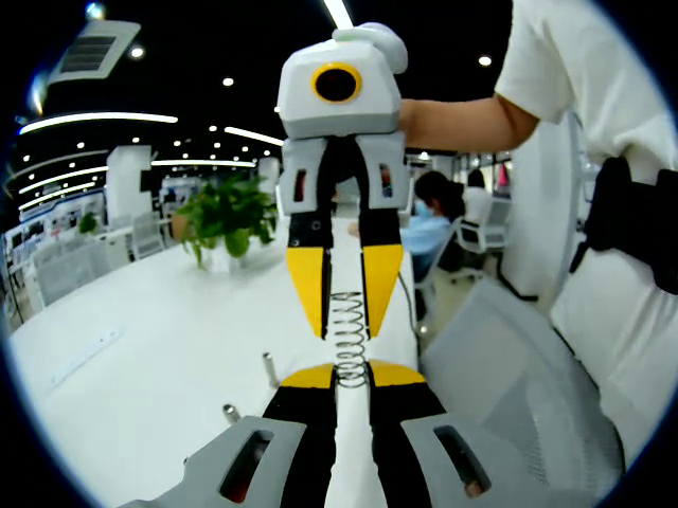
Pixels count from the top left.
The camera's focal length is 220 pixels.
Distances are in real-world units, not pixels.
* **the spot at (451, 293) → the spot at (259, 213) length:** 204.1 cm
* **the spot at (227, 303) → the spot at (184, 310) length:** 11.1 cm
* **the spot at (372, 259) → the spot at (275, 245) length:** 91.4 cm
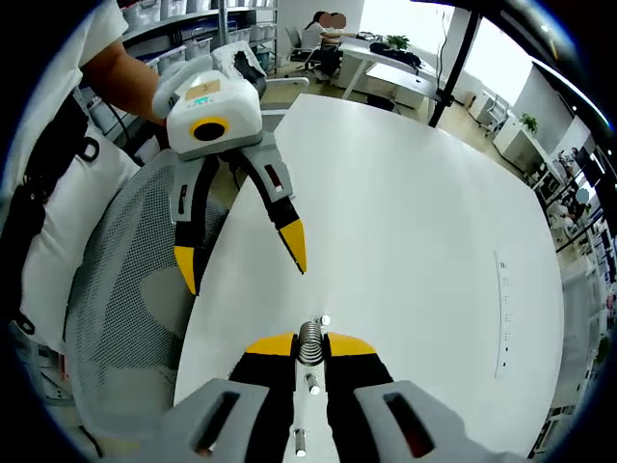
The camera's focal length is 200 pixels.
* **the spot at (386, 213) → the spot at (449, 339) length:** 24.9 cm
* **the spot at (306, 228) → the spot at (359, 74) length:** 196.2 cm
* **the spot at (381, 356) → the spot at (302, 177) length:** 33.0 cm
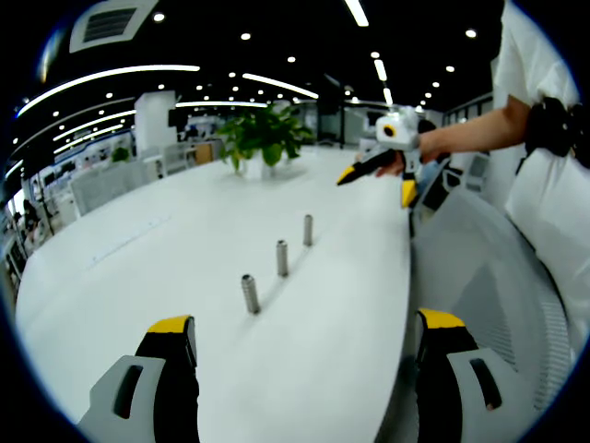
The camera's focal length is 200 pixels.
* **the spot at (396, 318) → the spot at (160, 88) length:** 620.0 cm
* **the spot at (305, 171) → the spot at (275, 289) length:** 70.2 cm
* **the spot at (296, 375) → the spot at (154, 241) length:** 39.4 cm
